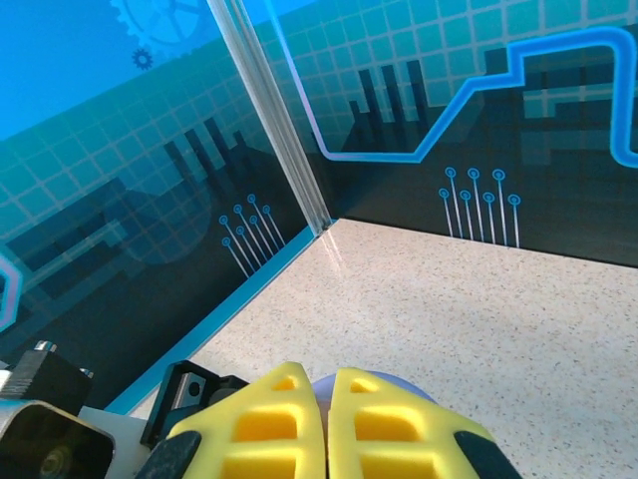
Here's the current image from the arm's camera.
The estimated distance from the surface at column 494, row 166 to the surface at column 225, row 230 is 48 centimeters.
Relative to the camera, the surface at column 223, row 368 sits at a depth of 61 centimeters.
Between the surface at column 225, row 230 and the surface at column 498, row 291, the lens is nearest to the surface at column 498, row 291.
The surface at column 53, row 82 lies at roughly 53 centimeters from the camera.
